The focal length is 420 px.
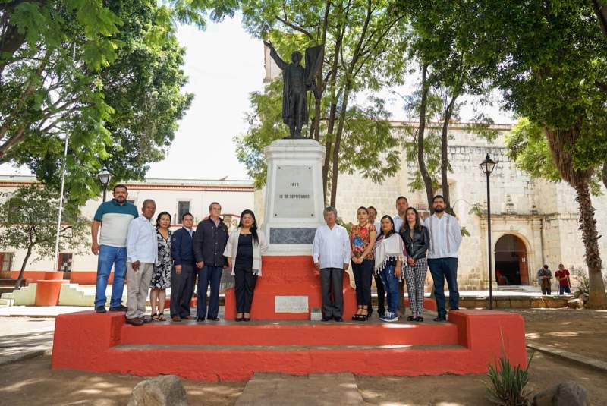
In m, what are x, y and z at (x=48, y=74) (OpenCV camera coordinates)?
(-6.86, -3.46, 11.29)

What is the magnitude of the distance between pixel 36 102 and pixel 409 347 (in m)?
6.12

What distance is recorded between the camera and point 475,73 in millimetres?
9344

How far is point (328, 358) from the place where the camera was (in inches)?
175

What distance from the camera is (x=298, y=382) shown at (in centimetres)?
413

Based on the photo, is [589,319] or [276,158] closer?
[276,158]

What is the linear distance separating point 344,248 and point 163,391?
9.27ft

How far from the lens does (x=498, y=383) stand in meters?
3.69

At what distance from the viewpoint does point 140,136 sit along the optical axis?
1498cm

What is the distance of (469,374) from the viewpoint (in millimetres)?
4520

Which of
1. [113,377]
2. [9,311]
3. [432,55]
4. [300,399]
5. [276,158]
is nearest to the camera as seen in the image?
[300,399]

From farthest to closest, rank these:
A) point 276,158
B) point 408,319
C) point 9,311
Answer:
1. point 9,311
2. point 276,158
3. point 408,319

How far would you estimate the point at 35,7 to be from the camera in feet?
16.1

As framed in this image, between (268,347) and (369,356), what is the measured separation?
1.10 m

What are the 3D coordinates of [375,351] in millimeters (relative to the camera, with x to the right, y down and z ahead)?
(776, 1593, 4488)

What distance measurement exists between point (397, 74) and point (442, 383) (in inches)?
417

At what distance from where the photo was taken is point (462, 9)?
7.78m

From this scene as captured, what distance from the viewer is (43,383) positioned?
4.20 meters

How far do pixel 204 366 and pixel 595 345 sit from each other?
617 cm

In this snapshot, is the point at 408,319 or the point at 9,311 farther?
the point at 9,311

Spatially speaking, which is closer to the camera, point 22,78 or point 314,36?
point 22,78

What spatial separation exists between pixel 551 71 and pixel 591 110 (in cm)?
183

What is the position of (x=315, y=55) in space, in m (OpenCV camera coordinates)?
(0.20, -2.53, 7.19)
